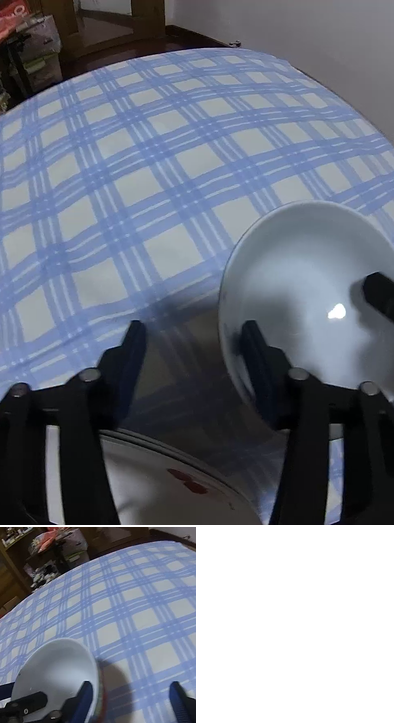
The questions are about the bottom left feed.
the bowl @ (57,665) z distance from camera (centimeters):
15.9
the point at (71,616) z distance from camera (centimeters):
25.8
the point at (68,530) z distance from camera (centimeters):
143.5
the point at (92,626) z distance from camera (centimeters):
21.6
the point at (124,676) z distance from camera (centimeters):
14.7
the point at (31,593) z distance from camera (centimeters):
138.3
